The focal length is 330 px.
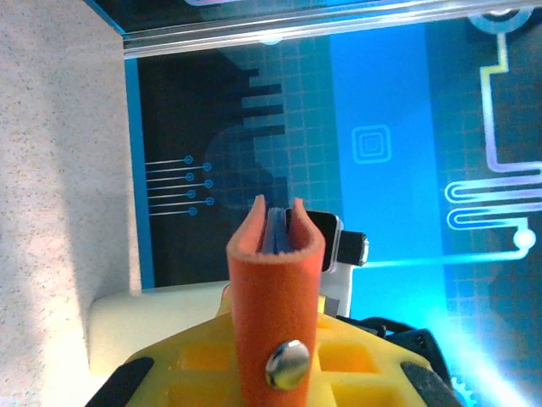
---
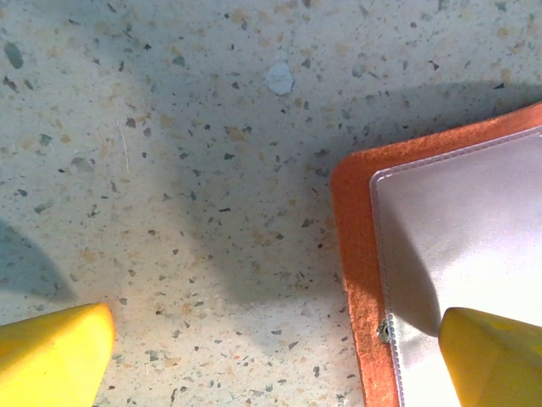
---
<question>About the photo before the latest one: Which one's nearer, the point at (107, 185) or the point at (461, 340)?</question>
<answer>point at (107, 185)</answer>
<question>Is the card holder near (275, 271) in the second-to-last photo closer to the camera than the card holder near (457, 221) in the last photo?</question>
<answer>yes</answer>
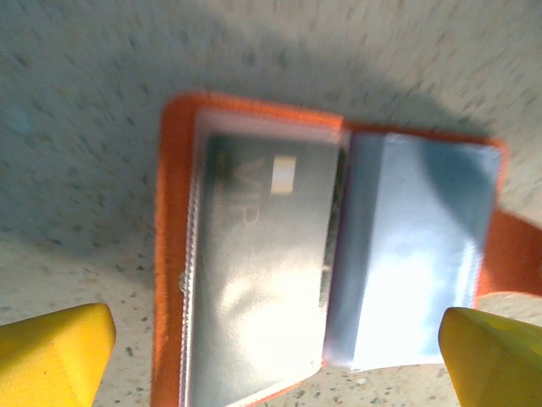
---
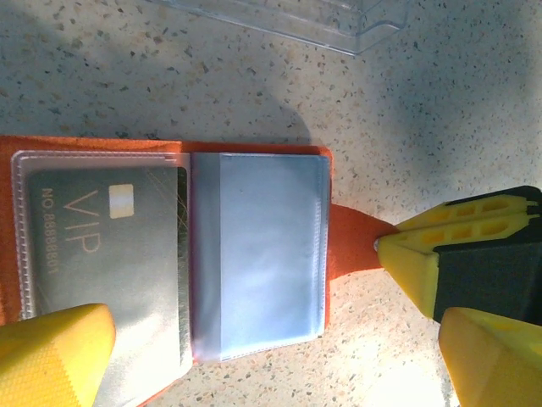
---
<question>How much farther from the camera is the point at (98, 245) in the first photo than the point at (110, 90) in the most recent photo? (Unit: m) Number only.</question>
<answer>0.385</answer>
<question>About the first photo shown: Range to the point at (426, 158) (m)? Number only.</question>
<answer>0.667</answer>
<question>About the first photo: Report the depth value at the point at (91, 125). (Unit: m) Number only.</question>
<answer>0.519</answer>
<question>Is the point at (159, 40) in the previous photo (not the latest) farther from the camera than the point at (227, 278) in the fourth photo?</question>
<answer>no</answer>
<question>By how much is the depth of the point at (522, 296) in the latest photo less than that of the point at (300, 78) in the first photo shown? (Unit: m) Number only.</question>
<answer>0.569</answer>
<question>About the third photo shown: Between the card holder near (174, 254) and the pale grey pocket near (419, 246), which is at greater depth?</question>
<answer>pale grey pocket</answer>
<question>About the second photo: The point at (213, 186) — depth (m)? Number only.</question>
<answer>0.091</answer>
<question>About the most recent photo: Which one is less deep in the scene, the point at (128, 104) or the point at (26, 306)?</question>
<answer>point at (26, 306)</answer>
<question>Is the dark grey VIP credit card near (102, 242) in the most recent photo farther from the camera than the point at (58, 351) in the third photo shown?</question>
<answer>yes</answer>
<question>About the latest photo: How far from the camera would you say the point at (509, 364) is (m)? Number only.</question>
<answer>0.067</answer>
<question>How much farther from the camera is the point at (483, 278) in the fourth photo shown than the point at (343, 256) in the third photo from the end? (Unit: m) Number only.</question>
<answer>0.032</answer>
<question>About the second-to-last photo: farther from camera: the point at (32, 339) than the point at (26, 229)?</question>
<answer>no</answer>
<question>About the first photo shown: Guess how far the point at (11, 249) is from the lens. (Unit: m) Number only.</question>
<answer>0.356</answer>
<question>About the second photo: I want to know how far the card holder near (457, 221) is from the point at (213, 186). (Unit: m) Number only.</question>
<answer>0.071</answer>
